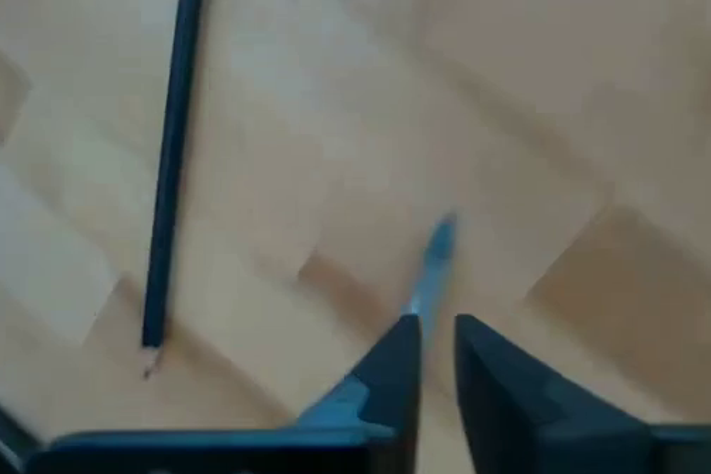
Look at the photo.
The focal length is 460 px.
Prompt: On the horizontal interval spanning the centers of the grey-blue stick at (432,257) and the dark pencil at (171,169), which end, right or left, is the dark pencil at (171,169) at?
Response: left

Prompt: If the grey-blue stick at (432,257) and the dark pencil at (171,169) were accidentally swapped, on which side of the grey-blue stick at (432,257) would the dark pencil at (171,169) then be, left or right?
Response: right

